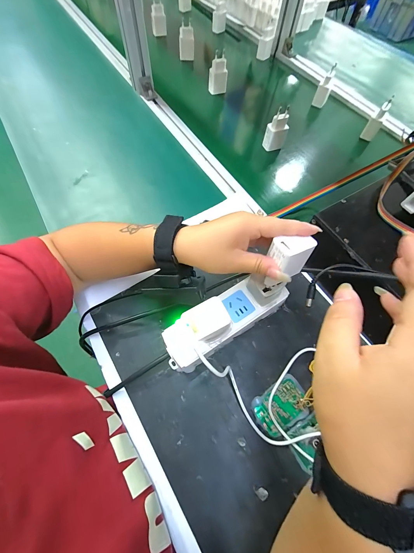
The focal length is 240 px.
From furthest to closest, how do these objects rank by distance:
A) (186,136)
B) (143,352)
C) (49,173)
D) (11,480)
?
1. (186,136)
2. (49,173)
3. (143,352)
4. (11,480)

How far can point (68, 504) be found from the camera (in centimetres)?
17.6

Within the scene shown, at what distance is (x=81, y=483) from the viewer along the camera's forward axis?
0.193 meters

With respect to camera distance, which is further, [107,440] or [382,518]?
[107,440]

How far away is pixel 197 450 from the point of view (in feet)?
0.879

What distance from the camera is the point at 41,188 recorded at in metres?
0.431

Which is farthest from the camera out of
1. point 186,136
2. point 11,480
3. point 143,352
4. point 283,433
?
point 186,136

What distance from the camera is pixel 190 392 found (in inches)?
11.54

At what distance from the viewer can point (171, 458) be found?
0.863ft

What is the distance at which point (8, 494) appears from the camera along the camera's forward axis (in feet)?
0.507

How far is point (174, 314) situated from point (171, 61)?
0.976 metres

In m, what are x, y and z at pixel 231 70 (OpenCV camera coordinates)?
(0.097, -0.820, 0.953)

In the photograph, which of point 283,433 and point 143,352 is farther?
point 143,352

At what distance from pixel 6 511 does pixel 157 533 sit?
12.9 cm

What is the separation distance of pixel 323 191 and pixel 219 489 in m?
0.453

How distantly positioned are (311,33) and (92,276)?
3.338ft

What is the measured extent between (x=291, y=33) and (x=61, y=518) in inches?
39.59

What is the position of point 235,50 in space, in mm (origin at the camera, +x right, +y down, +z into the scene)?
(105, -816, 864)

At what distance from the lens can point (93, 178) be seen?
451mm

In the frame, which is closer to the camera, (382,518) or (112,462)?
(382,518)

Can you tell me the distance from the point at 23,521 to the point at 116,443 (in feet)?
0.311

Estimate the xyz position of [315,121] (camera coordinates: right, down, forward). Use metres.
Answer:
(0.272, -0.388, 0.597)

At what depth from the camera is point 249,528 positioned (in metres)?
0.235
